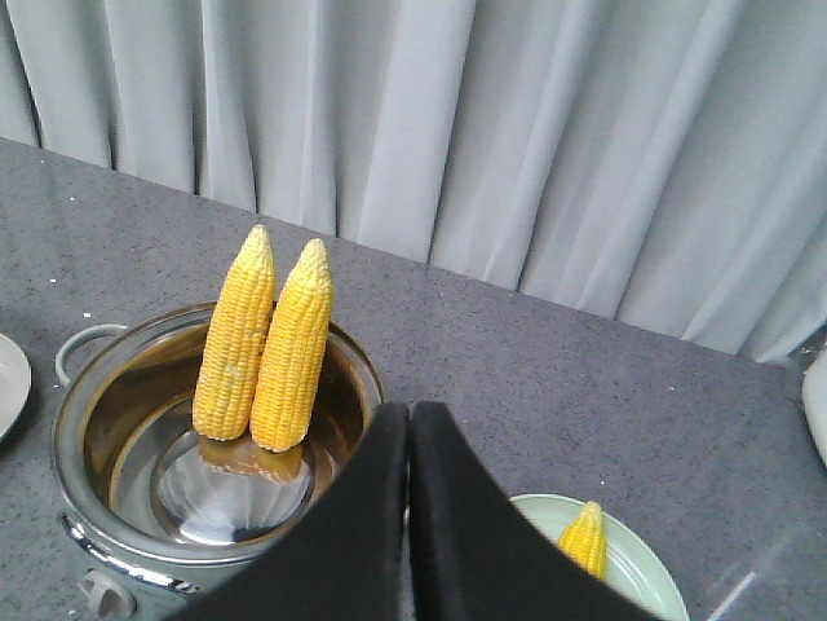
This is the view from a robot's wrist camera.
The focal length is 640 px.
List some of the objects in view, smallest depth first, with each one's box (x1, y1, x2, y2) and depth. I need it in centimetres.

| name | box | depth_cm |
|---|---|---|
| metal pot | [52, 303, 384, 620] | 49.6 |
| yellow corn cob | [251, 239, 333, 452] | 50.9 |
| yellow corn cob | [193, 225, 275, 440] | 51.2 |
| yellow corn cob | [558, 501, 607, 580] | 52.1 |
| light green plate | [512, 494, 690, 621] | 53.4 |
| white curtain | [0, 0, 827, 362] | 65.8 |
| white plate | [802, 351, 827, 464] | 69.0 |

